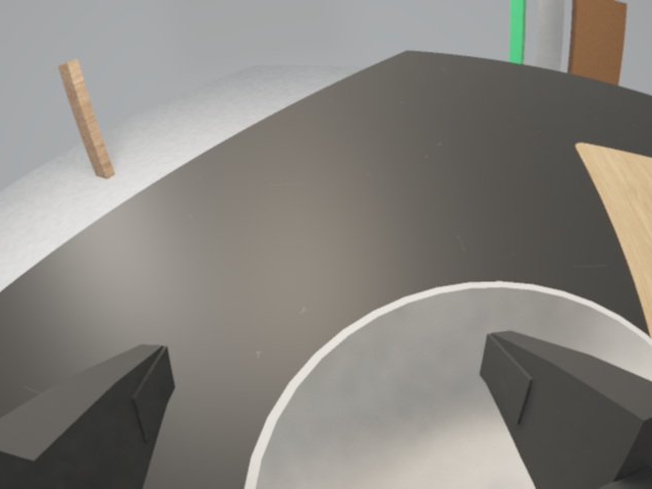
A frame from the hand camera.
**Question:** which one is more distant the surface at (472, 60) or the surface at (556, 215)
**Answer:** the surface at (472, 60)

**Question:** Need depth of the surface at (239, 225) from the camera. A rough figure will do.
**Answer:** 27 centimeters

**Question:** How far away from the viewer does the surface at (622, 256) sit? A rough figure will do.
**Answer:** 21 centimeters

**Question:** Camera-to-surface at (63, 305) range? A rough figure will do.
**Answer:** 21 centimeters

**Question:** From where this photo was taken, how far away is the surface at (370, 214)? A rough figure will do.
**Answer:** 26 centimeters

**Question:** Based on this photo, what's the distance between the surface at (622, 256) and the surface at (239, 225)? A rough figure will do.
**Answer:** 27 centimeters

